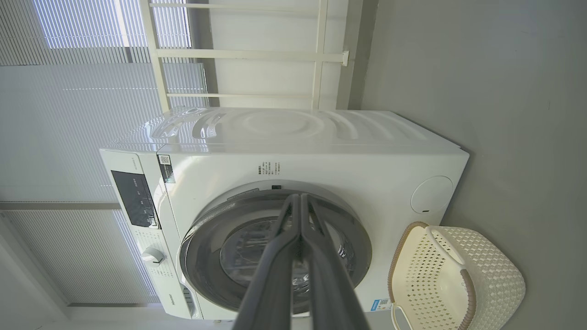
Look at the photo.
The distance separating the surface at (253, 166) and the surface at (283, 101) is roughly 0.842 metres.
Measured from the camera, the farther of the surface at (507, 102) and the surface at (86, 29) is the surface at (86, 29).
As far as I can tell, the surface at (213, 100) is 1.175 metres from the camera.
As for the surface at (224, 29) and the surface at (253, 166), the farther away is the surface at (224, 29).
Looking through the camera, the surface at (283, 101) is about 1.212 metres away.
